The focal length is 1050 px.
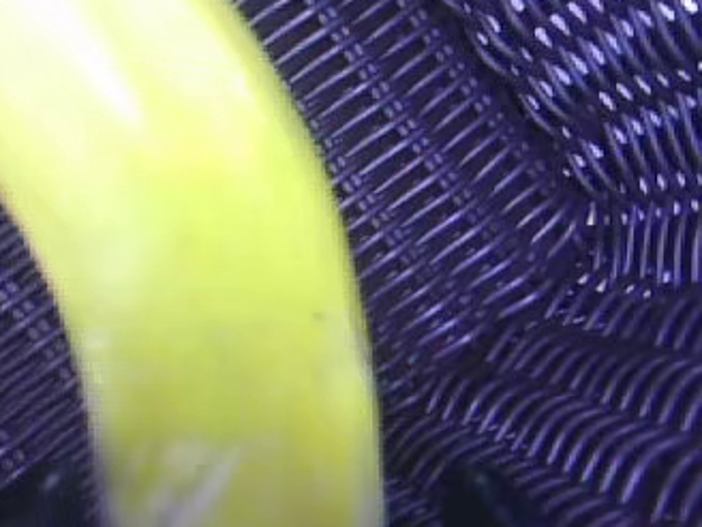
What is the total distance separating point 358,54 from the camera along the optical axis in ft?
0.91

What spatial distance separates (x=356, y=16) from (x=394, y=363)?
92mm

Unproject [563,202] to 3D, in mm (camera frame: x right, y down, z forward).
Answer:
(57, -16, 289)

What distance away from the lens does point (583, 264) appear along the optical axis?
11.22 inches

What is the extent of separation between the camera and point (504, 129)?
0.28 m

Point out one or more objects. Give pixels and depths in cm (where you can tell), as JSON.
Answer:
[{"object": "basket floor", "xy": [583, 101]}, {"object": "banana", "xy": [178, 318], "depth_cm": 10.4}]

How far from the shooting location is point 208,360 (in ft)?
0.34

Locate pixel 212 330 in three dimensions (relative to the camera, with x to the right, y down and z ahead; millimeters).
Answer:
(-14, 7, 105)

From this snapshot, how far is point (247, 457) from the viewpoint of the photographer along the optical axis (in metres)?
0.11

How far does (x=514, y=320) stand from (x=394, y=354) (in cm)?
3.3

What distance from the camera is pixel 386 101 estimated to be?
0.28m

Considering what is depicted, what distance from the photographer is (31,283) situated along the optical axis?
10.00 inches

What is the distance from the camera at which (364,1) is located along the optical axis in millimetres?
277

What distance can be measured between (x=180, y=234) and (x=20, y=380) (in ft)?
0.55
